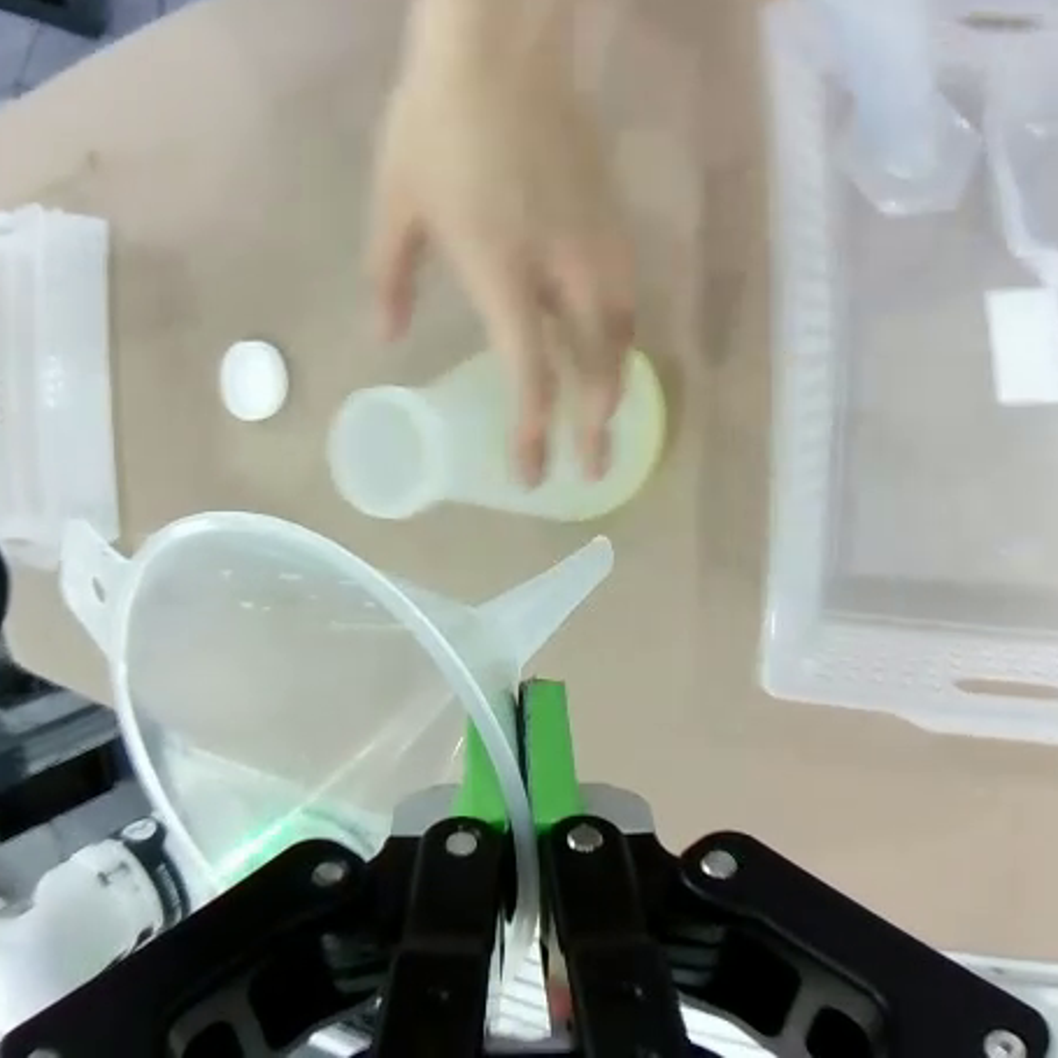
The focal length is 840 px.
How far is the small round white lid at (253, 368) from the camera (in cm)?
56.4
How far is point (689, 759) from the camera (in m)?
0.438
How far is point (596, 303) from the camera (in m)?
0.293
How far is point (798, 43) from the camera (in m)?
0.288
